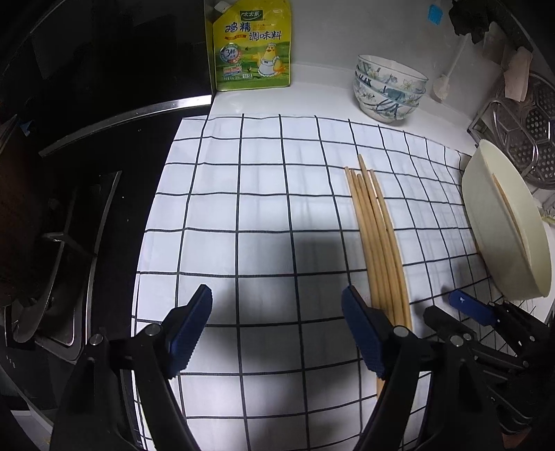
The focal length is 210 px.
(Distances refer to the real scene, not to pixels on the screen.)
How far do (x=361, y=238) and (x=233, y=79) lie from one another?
12.26 inches

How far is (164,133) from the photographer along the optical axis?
0.793 ft

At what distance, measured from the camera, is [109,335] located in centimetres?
13.2

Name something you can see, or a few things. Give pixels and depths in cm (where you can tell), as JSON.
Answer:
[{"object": "metal steamer rack", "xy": [531, 139]}, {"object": "yellow seasoning pouch", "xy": [252, 49]}, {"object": "checked cloth", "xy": [260, 208], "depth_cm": 19.4}, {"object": "black stove", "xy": [69, 208]}]

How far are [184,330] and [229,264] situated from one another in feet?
0.308

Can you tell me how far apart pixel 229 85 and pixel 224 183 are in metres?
0.218

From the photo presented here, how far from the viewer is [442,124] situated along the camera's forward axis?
0.349m

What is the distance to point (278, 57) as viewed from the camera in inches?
10.23

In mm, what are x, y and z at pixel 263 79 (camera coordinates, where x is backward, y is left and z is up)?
(-287, 23, 254)

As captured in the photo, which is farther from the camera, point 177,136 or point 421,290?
point 177,136

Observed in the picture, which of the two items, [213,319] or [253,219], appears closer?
[213,319]

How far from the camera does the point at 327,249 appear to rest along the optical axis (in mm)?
183

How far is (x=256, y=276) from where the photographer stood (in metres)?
0.167

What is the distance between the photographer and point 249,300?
0.519ft

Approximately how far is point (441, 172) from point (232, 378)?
378 mm

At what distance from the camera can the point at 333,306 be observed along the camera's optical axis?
0.532 feet

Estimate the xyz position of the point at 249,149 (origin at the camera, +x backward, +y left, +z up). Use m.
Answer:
(-0.222, 0.030, 0.092)

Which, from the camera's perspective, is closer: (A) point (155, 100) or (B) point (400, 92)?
(B) point (400, 92)
